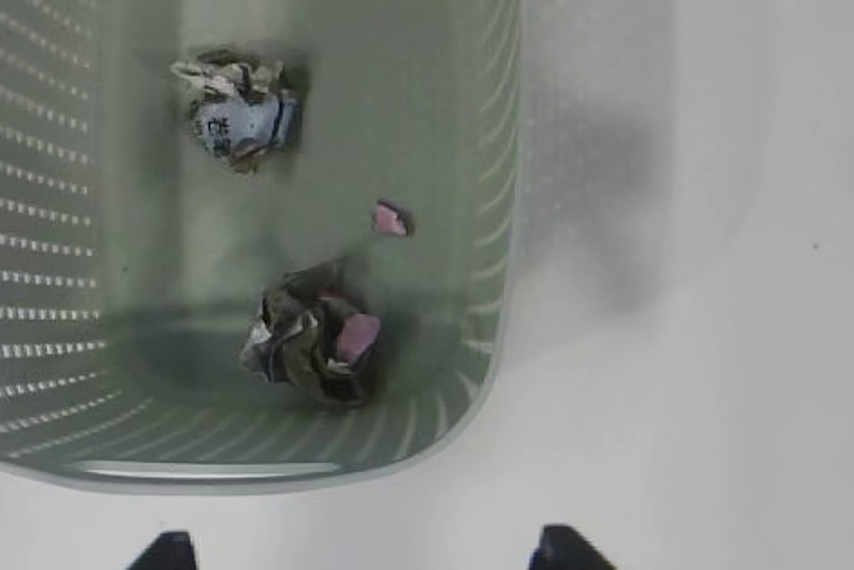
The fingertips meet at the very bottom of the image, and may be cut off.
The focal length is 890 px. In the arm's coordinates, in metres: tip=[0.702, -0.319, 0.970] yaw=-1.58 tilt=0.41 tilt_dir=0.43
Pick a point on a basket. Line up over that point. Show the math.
Basket: at (483, 182)
Going straight down, the gripper lands at: (417, 456)
Offset right in the image ≈ 0.013 m
Offset up in the image ≈ 0.074 m
Image right, in the arm's axes = (cos(yaw), sin(yaw)) = (cos(-1.58), sin(-1.58)) = (-0.009, -1.000)
Image up, in the arm's axes = (-sin(yaw), cos(yaw)) = (1.000, -0.009)
Move = offset right × image right + offset up × image up = 0.013 × (-0.009, -1.000) + 0.074 × (1.000, -0.009) = (0.074, -0.014) m
Goal = tip + move = (0.702, -0.319) + (0.074, -0.014) = (0.776, -0.333) m
Length of the move = √(0.074² + (-0.014)²) = 0.075 m
Lined up to begin with (within 0.02 m)? 0.075 ≥ 0.02, so no
